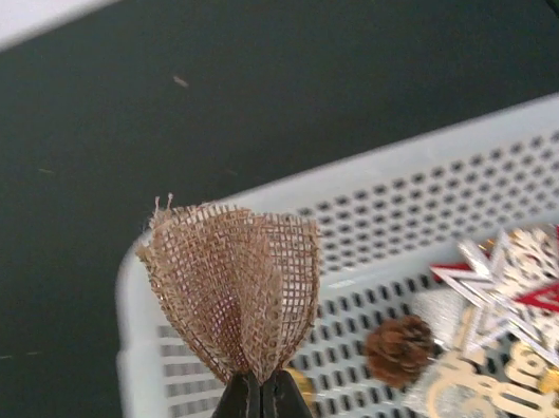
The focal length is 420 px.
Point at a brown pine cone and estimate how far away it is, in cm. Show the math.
Location: (398, 348)
Edge pixels: (373, 376), (425, 323)
Size in the image = sqrt((425 - 373)^2 + (376 - 323)^2) = 74 px
Real size ≈ 4.4 cm
Depth = focal length * real size / size in the image = 420 * 4.4 / 74 = 25.0 cm
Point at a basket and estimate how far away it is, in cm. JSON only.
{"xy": [392, 207], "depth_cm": 23.9}
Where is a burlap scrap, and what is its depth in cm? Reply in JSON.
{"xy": [233, 270], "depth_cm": 9.8}
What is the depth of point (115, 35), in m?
0.42
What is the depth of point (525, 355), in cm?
25.2
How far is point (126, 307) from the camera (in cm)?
21.6
